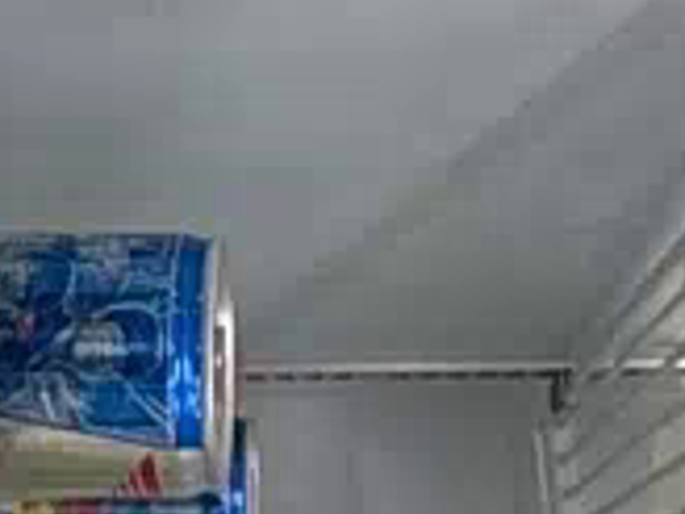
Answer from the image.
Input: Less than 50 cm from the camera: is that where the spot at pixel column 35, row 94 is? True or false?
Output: true
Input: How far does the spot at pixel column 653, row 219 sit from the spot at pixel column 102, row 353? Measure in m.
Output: about 0.224 m
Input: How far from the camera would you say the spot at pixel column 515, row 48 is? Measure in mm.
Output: about 236 mm
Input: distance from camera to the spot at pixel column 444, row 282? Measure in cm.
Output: about 35.9 cm
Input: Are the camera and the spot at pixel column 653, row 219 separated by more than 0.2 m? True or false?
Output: true
